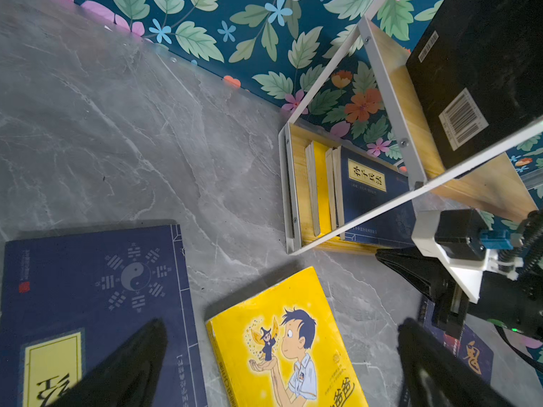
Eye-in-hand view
### Would packing the navy book at (85, 286) away shrink the tally of items left of the gripper in the camera's view?
yes

### If a robot misplaced the yellow cartoon book at (284, 364) onto the navy book at (85, 286)'s location, which direction in the image fixes it, right or left?
right

